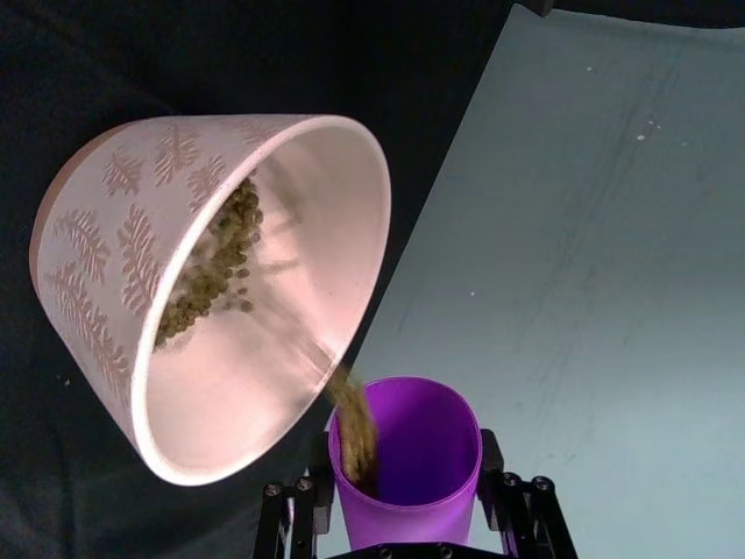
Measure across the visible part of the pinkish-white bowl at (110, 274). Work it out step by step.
Actual size: about 13.0 cm
Edge pixels: (40, 300), (369, 300)
Apparent size = 369 - 40 = 329 px
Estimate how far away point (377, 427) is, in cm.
16.8
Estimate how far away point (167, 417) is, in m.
0.16
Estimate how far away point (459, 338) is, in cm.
73.3
